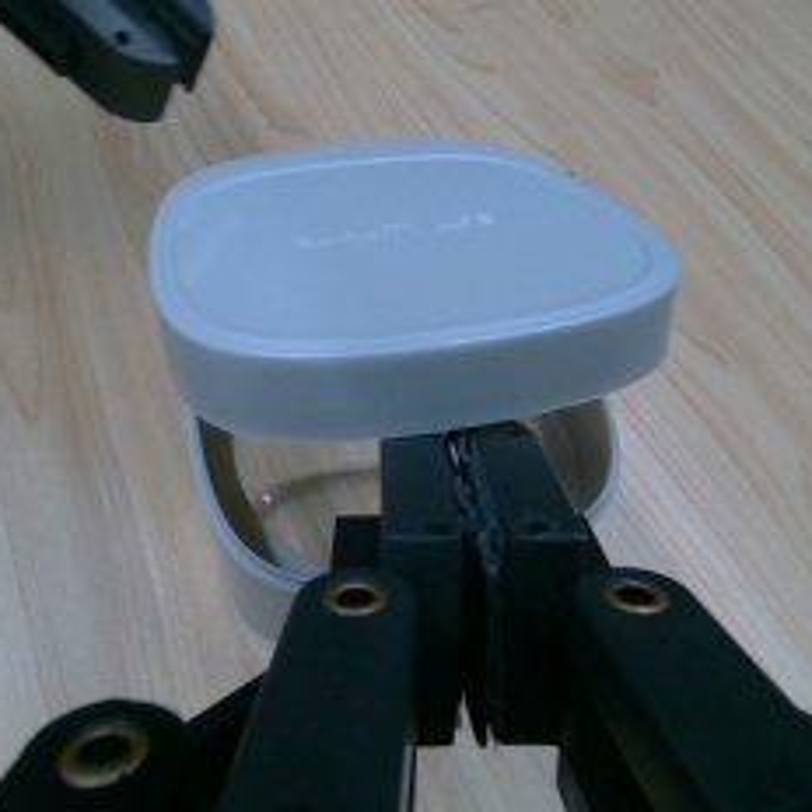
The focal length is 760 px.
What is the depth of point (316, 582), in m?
0.075
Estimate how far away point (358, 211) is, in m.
0.124
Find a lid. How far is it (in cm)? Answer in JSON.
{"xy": [411, 288], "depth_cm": 10.2}
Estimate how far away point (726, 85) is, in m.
0.366
